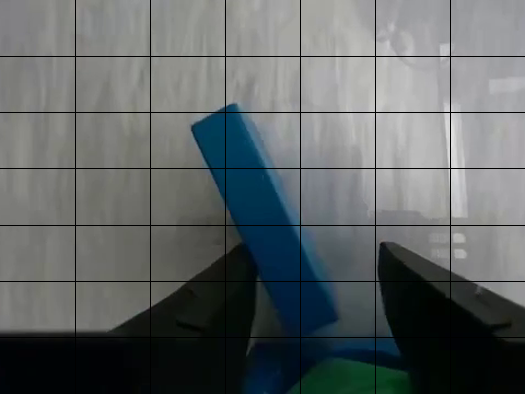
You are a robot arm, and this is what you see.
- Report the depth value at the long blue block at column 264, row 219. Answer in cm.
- 9 cm
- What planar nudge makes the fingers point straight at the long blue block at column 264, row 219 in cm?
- left by 2 cm / up by 2 cm
